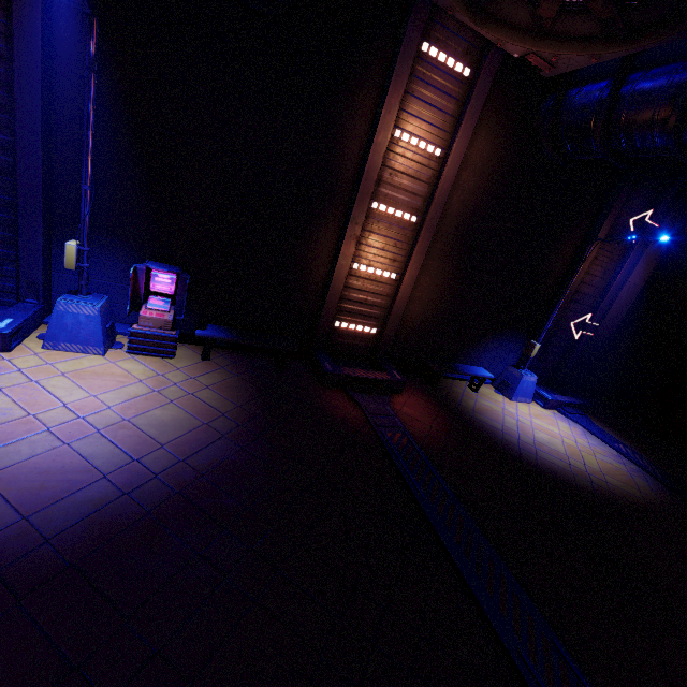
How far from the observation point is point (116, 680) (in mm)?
2973

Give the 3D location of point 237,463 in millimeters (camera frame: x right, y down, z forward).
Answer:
(-1734, 1963, 5633)

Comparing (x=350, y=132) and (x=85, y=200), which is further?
(x=350, y=132)

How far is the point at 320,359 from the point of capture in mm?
9312

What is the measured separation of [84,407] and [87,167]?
14.0 ft

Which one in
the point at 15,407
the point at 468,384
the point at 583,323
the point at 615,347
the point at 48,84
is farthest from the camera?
the point at 615,347

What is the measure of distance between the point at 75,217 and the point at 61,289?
1.69 m

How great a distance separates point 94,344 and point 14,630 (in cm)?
526

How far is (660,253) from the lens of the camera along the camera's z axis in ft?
41.6

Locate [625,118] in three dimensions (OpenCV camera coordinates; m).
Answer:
(6.08, -4.85, 7.41)

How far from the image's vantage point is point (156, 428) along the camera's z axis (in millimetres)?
5781

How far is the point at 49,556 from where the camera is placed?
3652mm

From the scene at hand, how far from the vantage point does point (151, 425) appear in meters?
5.82

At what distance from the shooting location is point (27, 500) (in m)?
4.10

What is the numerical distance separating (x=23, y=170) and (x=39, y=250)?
149 centimetres

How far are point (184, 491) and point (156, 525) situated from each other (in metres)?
0.60

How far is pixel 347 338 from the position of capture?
10445mm

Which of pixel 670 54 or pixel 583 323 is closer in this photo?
pixel 670 54

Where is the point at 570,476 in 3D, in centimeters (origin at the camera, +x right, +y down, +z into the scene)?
(563, 329, 852)

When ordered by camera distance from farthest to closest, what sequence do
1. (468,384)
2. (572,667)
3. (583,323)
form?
(583,323)
(468,384)
(572,667)

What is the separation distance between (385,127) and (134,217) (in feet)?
20.0

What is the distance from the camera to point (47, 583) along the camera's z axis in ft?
11.3
